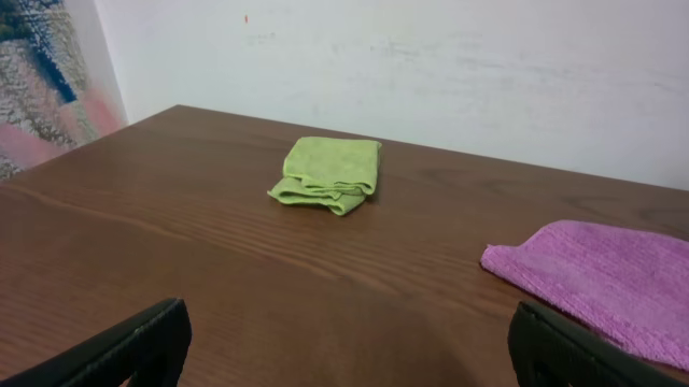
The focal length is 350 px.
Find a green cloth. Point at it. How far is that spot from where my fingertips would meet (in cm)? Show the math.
Where the fingertips would meet: pixel (344, 317), depth ≈ 9.5 cm
Green cloth: pixel (331, 165), depth ≈ 45.1 cm
Ahead = object depth - fingertip depth = 45.1 - 9.5 = 35.6 cm
Right of the fingertips ≈ -2.0 cm
Down from the fingertips ≈ -7.1 cm
Distance = sqrt(ahead^2 + right^2 + down^2) = sqrt(35.6^2 + (-2.0)^2 + (-7.1)^2) = 36.4 cm
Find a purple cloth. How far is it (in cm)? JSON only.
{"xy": [608, 272], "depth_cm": 36.0}
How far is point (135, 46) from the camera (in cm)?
72.7
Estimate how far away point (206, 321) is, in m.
0.287
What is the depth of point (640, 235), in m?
0.397
